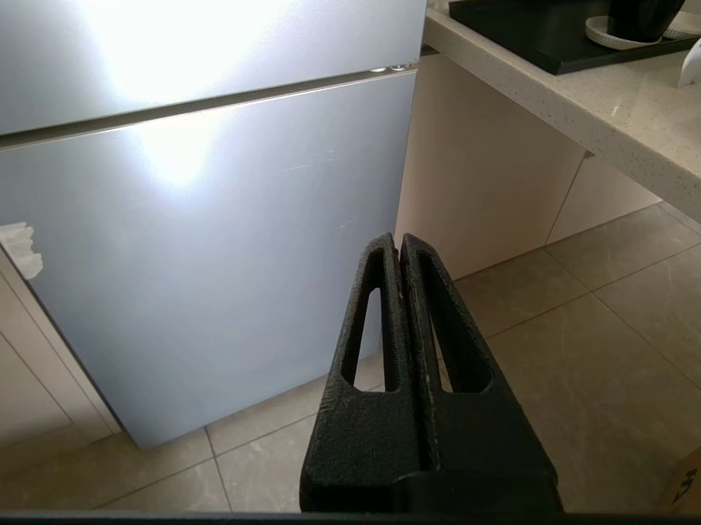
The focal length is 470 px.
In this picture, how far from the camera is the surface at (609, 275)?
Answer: The surface at (609, 275) lies at roughly 1.51 m from the camera.
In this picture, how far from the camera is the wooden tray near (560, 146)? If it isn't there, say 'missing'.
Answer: missing
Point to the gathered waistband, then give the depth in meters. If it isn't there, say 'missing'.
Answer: missing
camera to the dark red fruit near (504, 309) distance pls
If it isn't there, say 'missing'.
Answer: missing
